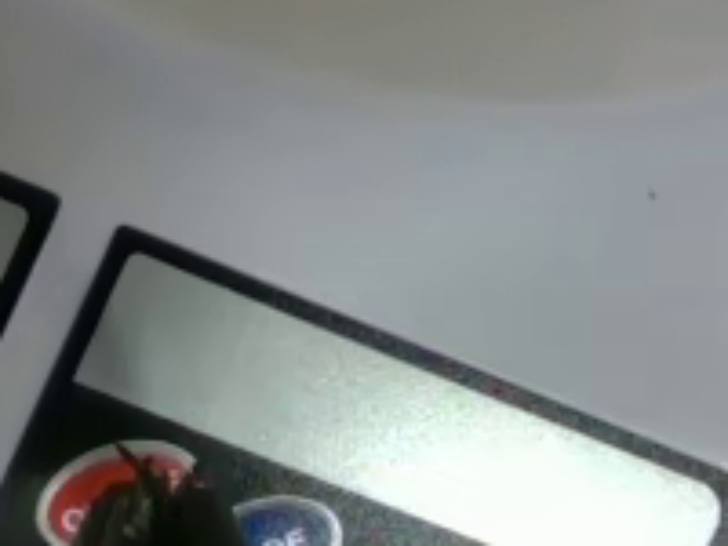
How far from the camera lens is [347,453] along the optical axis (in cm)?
11.4

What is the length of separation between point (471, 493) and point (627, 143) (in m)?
0.04

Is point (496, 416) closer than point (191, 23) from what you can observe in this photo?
No

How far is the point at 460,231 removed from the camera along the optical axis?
11.1cm

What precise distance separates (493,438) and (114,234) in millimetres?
41

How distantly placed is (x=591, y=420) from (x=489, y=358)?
12 millimetres

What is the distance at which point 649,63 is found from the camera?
10.0 cm

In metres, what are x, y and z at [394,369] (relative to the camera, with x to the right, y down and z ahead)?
(0.002, 0.009, 0.113)

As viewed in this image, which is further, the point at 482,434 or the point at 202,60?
the point at 482,434

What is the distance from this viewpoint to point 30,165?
9.9 centimetres

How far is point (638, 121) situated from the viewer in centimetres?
11.3

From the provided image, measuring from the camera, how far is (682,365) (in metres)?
0.12

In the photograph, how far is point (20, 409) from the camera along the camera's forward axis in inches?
4.16

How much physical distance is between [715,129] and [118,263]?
57 mm

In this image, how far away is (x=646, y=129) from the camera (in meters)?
0.11

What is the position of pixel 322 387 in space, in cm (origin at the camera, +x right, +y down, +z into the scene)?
(-0.4, 1.0, 11.2)

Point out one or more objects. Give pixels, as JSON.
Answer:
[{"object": "red button", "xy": [103, 500]}]
